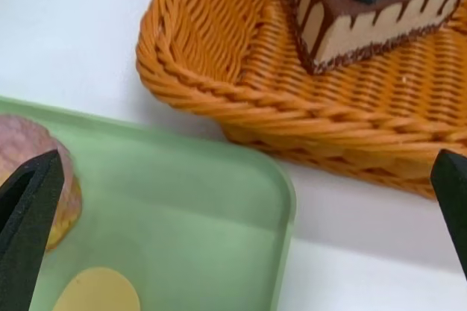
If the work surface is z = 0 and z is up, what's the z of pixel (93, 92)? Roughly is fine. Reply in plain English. Its height is 0 in.
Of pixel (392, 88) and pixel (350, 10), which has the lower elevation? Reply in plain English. It's pixel (392, 88).
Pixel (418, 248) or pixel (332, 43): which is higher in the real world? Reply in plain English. It's pixel (332, 43).
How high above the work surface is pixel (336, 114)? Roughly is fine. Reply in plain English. Its height is 4 in.
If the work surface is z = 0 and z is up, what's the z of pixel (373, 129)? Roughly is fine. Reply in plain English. Its height is 4 in.
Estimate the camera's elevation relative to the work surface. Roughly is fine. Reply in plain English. The camera is at 10 in.
